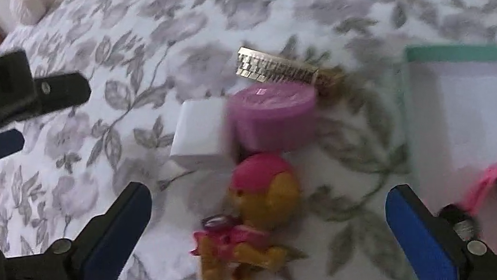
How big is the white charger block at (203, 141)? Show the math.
Real size ≈ 4.6 cm
Opposite edges: (203, 99), (203, 169)
Apparent size = 169 - 99 = 70 px
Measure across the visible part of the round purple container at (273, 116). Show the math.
Real size ≈ 4.9 cm
Opposite edges: (231, 116), (315, 116)
Apparent size = 315 - 231 = 84 px
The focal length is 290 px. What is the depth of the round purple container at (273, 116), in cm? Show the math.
Depth = focal length * real size / apparent size = 290 * 4.9 / 84 = 16.9 cm
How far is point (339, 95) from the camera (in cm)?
19.6
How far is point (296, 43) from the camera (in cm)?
23.4
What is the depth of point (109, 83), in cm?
27.2
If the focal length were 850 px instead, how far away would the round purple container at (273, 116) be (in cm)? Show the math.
Depth = focal length * real size / apparent size = 850 * 4.9 / 84 = 49.6 cm
